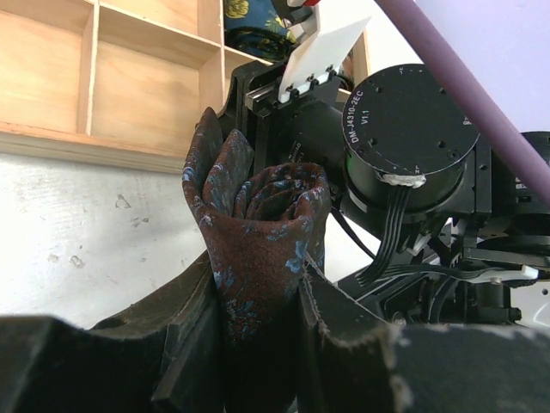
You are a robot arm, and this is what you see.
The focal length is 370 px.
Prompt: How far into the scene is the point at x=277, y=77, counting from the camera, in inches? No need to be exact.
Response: 9 in.

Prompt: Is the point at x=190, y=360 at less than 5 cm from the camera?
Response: No.

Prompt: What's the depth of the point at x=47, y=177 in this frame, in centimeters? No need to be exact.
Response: 28 cm.

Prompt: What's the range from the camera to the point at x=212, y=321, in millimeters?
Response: 97 mm.

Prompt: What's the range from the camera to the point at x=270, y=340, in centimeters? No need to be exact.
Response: 11 cm.

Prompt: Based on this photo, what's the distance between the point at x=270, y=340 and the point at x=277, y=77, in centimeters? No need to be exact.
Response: 17 cm.

